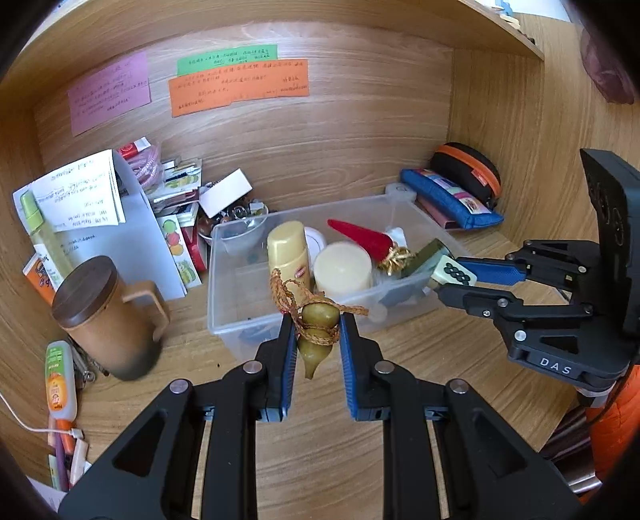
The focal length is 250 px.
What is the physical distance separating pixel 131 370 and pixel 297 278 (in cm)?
20.5

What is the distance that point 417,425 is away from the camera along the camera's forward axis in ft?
0.169

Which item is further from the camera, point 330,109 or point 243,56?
point 330,109

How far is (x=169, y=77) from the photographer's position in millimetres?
221

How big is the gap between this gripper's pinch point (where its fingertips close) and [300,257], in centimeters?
10.0

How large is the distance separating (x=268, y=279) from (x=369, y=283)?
15.0 cm

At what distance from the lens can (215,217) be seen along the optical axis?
317mm

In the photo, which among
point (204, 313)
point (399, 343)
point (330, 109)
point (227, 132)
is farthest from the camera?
point (330, 109)

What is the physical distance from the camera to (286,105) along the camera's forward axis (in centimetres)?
31.9

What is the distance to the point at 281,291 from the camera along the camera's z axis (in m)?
0.139

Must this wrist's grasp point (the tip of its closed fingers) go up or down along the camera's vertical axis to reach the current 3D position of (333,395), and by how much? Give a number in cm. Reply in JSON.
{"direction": "down", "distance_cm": 8.9}

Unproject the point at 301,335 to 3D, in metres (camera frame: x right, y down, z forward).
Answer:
(-0.009, 0.037, 0.113)

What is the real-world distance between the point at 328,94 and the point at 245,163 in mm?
174

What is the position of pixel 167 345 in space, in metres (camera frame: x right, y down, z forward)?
(-0.177, 0.100, 0.232)

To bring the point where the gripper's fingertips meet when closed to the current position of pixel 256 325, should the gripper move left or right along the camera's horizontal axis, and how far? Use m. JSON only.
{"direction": "left", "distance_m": 0.048}

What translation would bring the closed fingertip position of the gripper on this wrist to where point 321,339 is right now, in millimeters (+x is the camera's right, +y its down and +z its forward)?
(1, 3, -19)

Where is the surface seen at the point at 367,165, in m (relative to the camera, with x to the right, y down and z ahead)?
(0.088, -0.176, 0.436)

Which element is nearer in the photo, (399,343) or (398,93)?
(399,343)

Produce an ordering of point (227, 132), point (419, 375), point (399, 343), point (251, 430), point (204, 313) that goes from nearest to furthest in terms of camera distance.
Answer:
1. point (251, 430)
2. point (419, 375)
3. point (399, 343)
4. point (204, 313)
5. point (227, 132)

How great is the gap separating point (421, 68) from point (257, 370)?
0.525 meters

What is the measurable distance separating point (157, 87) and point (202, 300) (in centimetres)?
31.1

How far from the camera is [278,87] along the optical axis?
296 millimetres

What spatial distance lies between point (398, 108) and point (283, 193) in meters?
0.271

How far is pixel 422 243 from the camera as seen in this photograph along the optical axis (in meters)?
0.299

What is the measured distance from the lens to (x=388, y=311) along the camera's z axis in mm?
227

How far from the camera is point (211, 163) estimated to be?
329 mm

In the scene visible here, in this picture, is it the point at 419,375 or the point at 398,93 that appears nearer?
the point at 419,375
